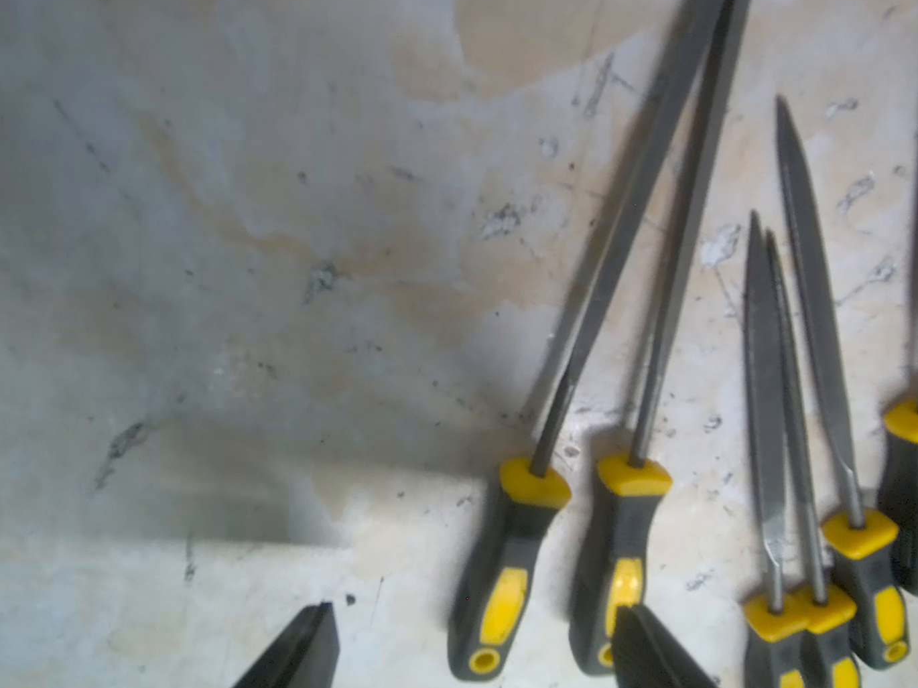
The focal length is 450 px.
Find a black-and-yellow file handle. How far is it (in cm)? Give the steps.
Position in the image: (492, 600)
Edges: (457, 677), (537, 477)
Apparent size = sqrt((537 - 457)^2 + (677 - 477)^2) = 215 px
Actual size: about 5.5 cm
Depth = focal length * actual size / apparent size = 450 * 5.5 / 215 = 11.5 cm
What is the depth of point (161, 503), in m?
0.101
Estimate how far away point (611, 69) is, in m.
0.085
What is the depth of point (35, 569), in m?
0.102
